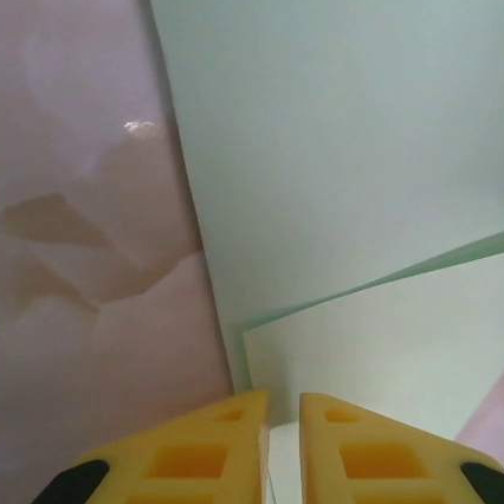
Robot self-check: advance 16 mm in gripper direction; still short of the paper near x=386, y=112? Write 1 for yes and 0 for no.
1
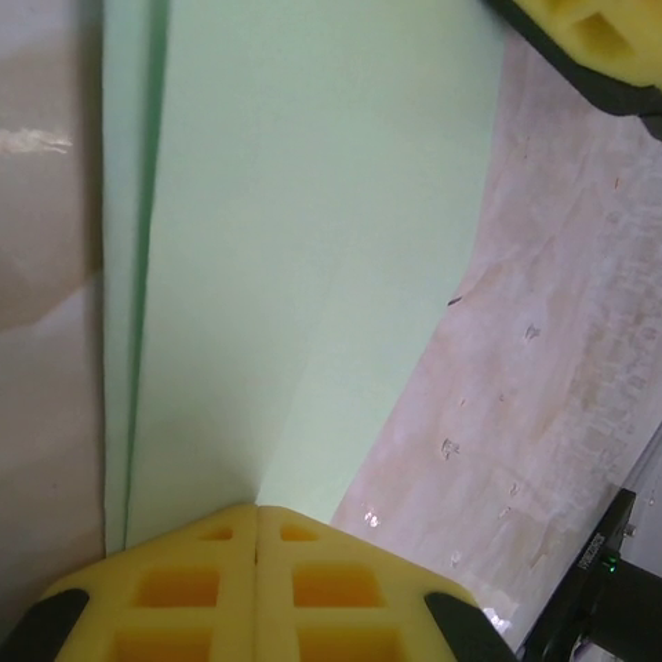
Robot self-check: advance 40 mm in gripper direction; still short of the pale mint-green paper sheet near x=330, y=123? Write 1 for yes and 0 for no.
0
